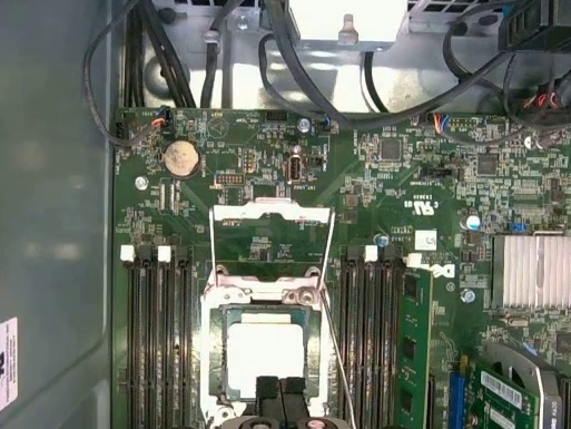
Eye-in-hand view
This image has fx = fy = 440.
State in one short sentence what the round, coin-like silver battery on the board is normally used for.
It keeps the clock and basic settings powered when the computer is off.
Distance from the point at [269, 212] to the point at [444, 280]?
4.5 in
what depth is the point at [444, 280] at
10.6 in
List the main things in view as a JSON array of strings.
["green motherboard", "processor in socket", "metal socket frame", "memory slots", "green memory module", "coin cell battery", "silver heat sink", "black cables", "metal computer case", "dark gripper tips"]
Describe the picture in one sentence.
The picture looks down into an open computer case at a green motherboard with a processor in its socket, memory slots on both sides, cables along the top, and dark gripper tips at the bottom edge.
